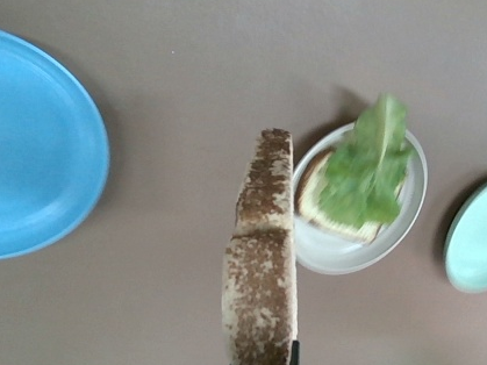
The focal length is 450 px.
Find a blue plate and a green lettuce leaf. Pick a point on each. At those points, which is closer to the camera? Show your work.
Blue plate: at (15, 150), depth ~ 38.3 cm
Green lettuce leaf: at (366, 167), depth ~ 50.4 cm
Comparison: 38.3 < 50.4
Closer: blue plate
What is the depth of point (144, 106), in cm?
42.2
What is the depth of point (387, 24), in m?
0.49
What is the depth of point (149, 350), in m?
0.54
